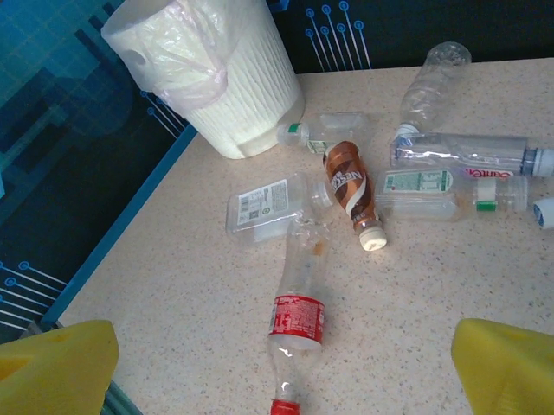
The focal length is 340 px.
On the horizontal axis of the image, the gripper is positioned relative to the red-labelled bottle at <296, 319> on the left.
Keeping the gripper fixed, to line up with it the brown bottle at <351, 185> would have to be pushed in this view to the left.
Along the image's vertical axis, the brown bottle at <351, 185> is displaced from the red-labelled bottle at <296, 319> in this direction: up.
